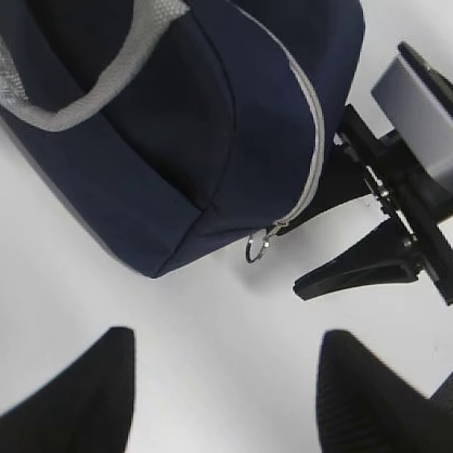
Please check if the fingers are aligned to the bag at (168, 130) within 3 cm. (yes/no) No.
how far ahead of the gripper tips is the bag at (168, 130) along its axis ~15.8 cm.
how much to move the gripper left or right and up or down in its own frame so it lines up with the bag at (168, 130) Left: 3.0 cm / up: 3.4 cm.
